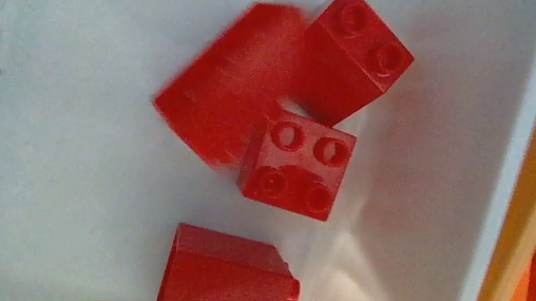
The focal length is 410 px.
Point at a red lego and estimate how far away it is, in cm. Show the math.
Location: (298, 157)
Endpoints: (279, 206), (311, 119)
Size in pixels = √((311 − 279)² + (206 − 119)²) = 93 px
Physical size ≈ 2.8 cm
Distance from the camera = focal length × physical size / size in pixels = 410 × 2.8 / 93 = 12.3 cm
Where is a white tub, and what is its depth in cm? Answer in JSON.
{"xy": [65, 18], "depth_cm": 13.4}
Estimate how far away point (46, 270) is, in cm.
14.6
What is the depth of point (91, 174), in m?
0.144
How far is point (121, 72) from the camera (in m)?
0.140
